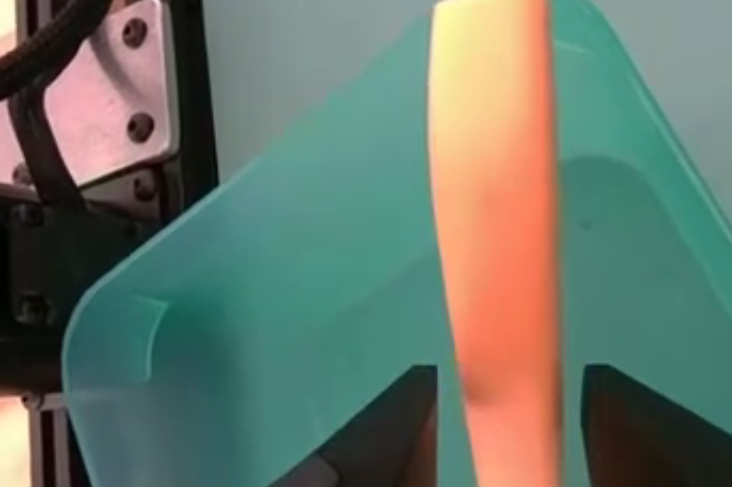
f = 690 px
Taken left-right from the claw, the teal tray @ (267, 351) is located 64 mm left.
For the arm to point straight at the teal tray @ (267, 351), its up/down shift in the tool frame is 39 mm down.
